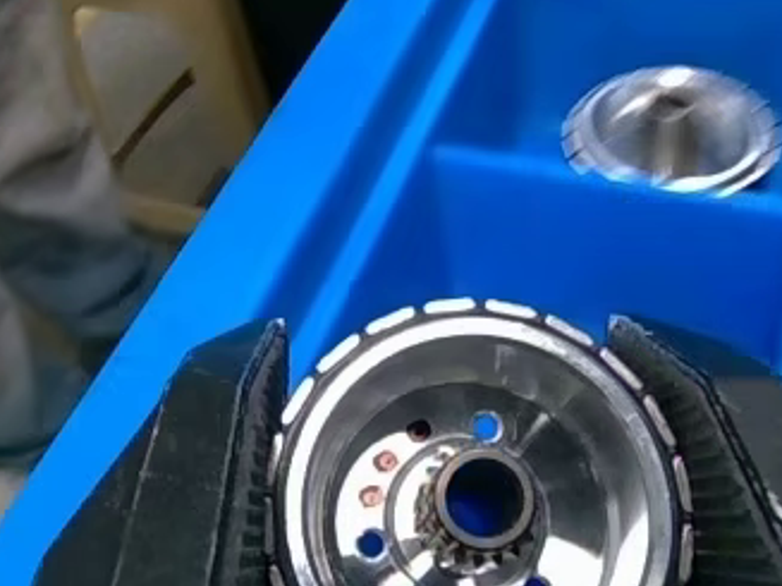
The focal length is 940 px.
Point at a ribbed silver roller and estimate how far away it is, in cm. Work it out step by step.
Pixel: (479, 575)
Opposite edges: (275, 517), (686, 527)
Apparent span = √((686 − 275)² + (527 − 517)²) = 411 px
Physical span ≈ 3.3 cm
Depth = focal length × physical span ÷ apparent span = 940 × 3.3 ÷ 411 = 7.5 cm
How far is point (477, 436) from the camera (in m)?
0.085
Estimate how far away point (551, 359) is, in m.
0.084
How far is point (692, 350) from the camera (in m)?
0.087
